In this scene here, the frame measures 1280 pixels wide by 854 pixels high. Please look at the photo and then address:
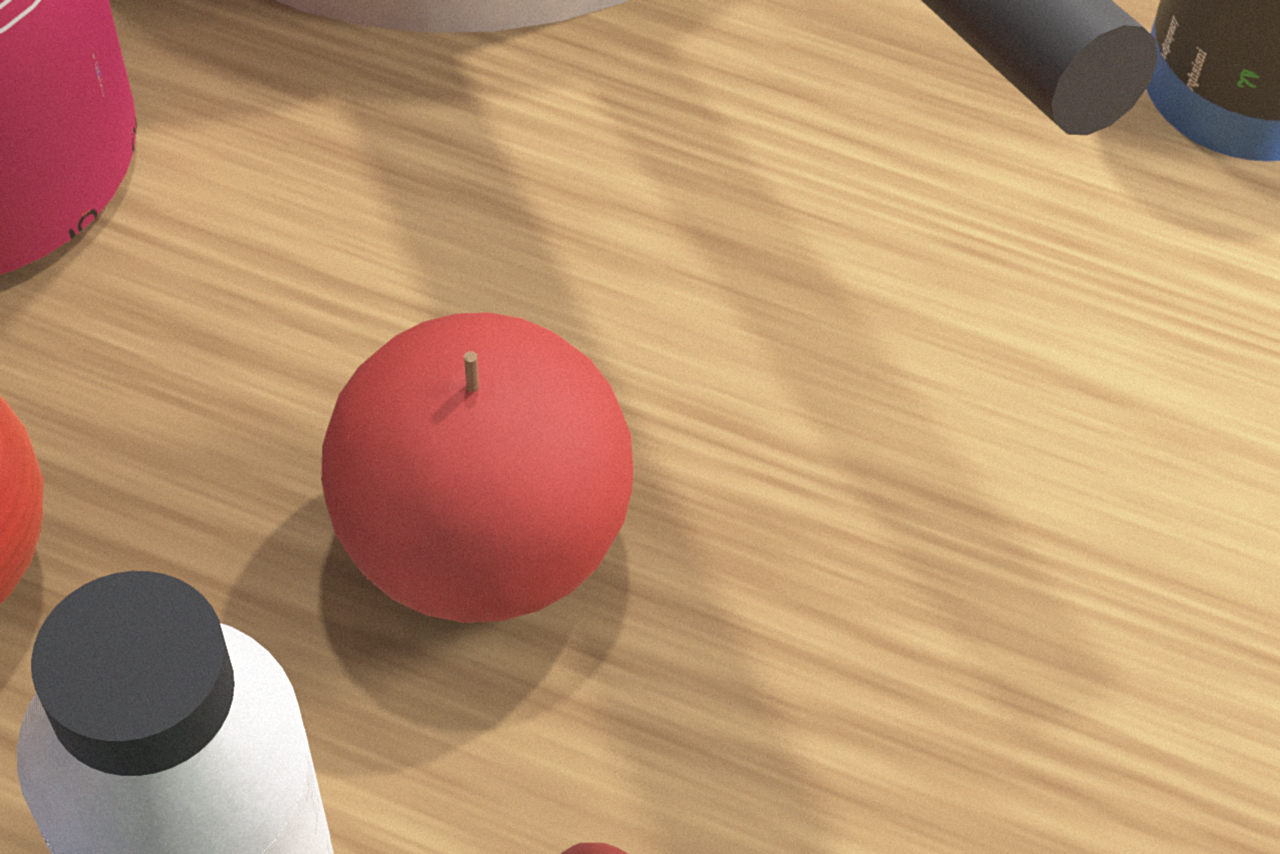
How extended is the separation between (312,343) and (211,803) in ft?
0.551

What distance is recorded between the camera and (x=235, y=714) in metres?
0.356

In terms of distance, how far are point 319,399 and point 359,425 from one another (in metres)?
0.067

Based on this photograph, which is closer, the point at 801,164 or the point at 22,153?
the point at 22,153

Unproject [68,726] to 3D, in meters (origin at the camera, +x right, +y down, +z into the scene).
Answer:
(-0.088, 0.046, 0.337)

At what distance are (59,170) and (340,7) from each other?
3.76 inches

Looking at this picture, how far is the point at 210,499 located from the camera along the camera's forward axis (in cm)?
47.9

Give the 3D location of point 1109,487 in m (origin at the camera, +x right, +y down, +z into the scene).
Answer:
(0.104, 0.013, 0.486)

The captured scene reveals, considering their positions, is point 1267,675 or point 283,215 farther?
point 283,215

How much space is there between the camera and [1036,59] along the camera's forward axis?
0.369 m

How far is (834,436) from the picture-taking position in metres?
0.492

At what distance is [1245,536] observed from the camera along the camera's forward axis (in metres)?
0.480

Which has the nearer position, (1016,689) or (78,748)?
(78,748)

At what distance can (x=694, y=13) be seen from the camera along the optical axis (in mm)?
562

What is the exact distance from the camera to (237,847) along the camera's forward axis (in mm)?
362

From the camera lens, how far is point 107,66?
0.497m
